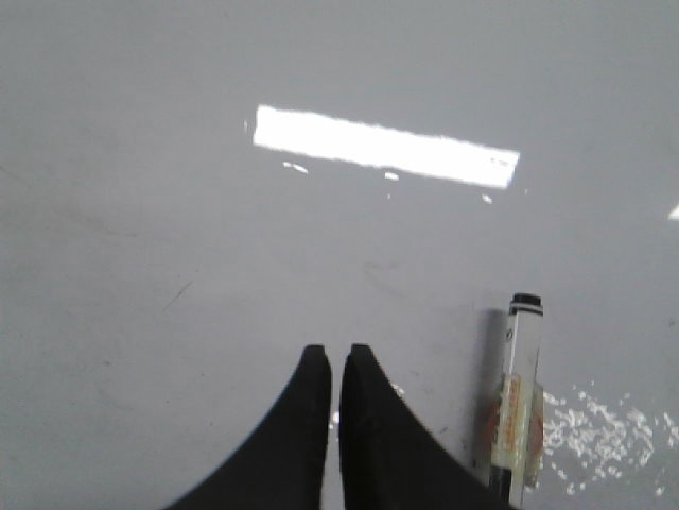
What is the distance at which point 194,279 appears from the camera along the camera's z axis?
244 millimetres

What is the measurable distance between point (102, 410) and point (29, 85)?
15.1 centimetres

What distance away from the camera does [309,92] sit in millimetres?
275

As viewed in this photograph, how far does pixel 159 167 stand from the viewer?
25.0 centimetres

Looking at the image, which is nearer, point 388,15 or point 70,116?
point 70,116

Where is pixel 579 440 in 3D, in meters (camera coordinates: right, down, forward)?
(0.125, 0.108, 0.276)

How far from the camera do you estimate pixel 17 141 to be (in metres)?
0.238

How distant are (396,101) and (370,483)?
0.243 metres

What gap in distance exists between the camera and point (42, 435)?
0.718 feet

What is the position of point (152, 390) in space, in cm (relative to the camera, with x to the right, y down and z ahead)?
(-8.3, 6.9, 23.1)

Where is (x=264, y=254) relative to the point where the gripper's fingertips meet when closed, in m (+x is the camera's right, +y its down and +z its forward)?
(-0.036, -0.023, 0.137)

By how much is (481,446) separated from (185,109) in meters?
0.222

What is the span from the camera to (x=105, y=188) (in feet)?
0.796

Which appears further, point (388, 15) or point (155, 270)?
point (388, 15)

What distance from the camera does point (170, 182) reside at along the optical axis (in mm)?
250

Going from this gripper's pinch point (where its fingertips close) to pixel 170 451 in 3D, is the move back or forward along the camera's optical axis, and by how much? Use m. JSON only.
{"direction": "forward", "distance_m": 0.112}

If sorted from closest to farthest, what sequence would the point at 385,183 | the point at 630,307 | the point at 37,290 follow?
the point at 37,290 < the point at 385,183 < the point at 630,307

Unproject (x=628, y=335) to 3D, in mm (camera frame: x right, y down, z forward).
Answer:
(160, 56, 294)

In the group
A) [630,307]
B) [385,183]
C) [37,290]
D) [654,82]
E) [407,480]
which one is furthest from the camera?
[654,82]

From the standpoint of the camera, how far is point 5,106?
0.240 metres

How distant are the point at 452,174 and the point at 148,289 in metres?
0.166

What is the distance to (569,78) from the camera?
0.315m

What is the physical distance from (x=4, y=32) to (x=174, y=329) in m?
0.160

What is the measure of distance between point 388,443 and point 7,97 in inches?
9.70

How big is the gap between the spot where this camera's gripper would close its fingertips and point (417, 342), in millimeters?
154

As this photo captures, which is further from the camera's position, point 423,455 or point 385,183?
point 385,183

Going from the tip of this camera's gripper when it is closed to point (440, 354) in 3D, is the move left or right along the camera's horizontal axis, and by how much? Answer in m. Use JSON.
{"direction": "right", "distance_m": 0.051}
